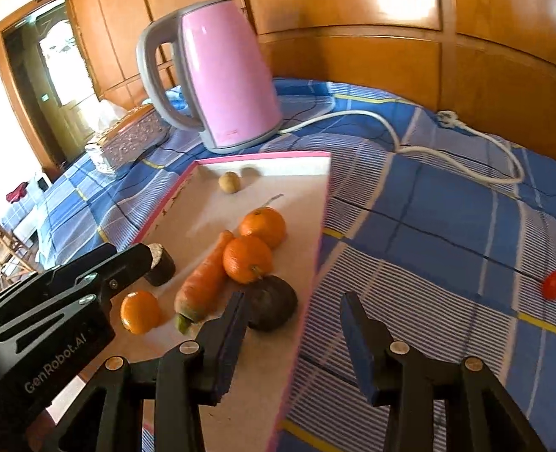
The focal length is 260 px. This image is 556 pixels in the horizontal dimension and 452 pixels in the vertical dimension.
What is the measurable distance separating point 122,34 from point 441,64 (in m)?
1.005

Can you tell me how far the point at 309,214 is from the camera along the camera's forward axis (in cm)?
25.1

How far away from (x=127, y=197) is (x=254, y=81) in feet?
0.884

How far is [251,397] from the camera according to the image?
0.144m

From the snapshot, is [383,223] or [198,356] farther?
[383,223]

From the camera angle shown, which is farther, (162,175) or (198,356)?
(162,175)

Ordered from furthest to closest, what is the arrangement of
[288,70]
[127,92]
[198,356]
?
1. [127,92]
2. [288,70]
3. [198,356]

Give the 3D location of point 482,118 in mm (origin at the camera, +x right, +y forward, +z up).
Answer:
(331, 301, 179)

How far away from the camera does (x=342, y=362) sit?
0.153 metres

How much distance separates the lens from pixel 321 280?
0.202 meters

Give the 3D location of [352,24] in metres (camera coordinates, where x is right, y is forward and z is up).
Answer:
(0.120, 0.329, 0.342)

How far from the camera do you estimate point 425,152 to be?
0.261 metres

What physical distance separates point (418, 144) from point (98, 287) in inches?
14.39

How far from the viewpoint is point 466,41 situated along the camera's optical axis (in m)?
0.237

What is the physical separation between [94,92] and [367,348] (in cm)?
322.3

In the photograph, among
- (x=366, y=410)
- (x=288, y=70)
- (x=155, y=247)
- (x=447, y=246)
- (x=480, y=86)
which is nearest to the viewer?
(x=366, y=410)

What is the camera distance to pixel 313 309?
187 millimetres

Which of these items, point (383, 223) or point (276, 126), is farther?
point (276, 126)

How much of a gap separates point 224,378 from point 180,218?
0.247 metres

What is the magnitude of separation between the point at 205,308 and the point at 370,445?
0.148 meters

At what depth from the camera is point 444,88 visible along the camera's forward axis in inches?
12.43

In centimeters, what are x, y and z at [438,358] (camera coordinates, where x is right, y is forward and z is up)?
(10.9, 13.8, -9.2)

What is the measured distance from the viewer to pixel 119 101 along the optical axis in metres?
0.972
